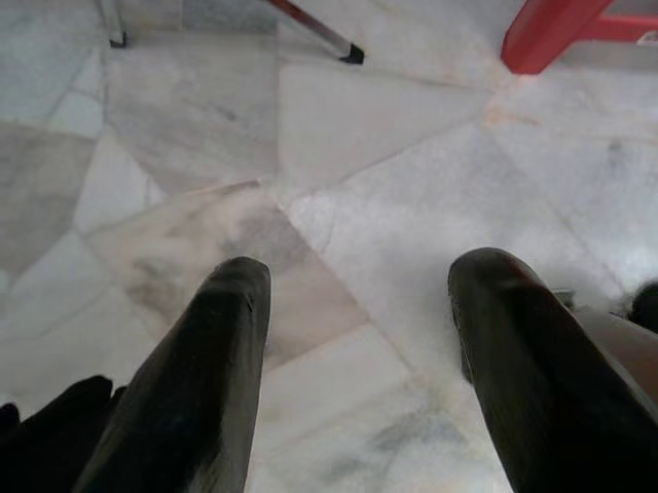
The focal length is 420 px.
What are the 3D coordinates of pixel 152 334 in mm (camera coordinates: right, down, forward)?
(-309, 152, 719)

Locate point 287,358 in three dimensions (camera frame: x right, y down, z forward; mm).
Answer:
(-72, 184, 683)

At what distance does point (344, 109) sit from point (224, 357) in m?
0.649

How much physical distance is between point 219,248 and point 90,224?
24.3 cm

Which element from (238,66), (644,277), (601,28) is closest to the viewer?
(601,28)

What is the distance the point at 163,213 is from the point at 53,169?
8.98 inches

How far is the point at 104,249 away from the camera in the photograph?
731 mm

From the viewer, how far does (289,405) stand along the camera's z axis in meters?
0.683

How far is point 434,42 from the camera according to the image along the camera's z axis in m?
0.644

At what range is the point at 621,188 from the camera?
2.008 feet

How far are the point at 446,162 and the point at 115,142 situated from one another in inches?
22.12

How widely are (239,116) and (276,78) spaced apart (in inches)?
3.41

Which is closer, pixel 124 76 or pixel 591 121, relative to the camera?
pixel 591 121

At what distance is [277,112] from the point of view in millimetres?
680

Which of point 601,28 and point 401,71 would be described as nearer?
point 601,28

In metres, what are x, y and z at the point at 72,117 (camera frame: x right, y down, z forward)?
(-0.460, -0.229, 0.738)

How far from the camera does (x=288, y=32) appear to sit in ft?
2.214

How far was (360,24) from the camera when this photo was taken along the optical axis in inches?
25.97

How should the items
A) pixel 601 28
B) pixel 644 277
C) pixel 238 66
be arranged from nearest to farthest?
1. pixel 601 28
2. pixel 644 277
3. pixel 238 66

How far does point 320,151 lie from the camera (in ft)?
2.202

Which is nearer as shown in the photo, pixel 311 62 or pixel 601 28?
pixel 601 28

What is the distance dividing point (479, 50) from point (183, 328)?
27.33 inches

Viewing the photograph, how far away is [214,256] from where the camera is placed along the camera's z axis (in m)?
0.700
